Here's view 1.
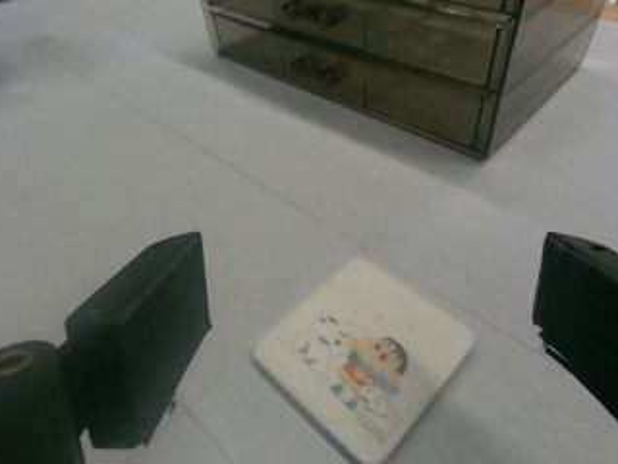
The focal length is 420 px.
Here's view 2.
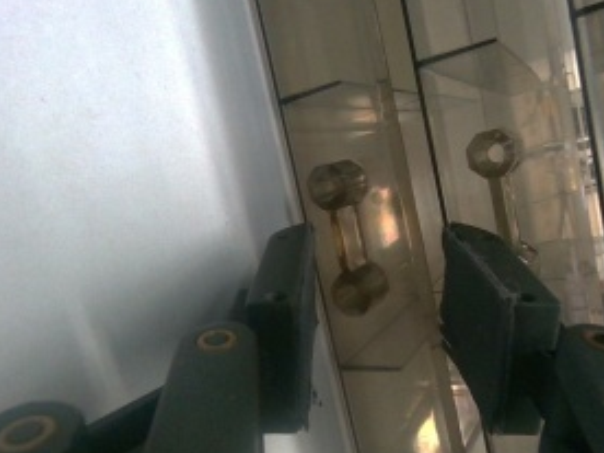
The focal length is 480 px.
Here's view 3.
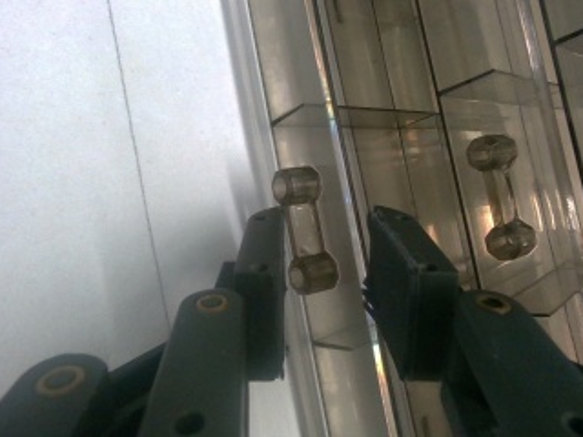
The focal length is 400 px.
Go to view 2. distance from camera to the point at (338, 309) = 0.11 m.
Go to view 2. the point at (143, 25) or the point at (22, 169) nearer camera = The point at (22, 169).
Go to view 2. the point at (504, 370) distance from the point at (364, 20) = 0.07 m.
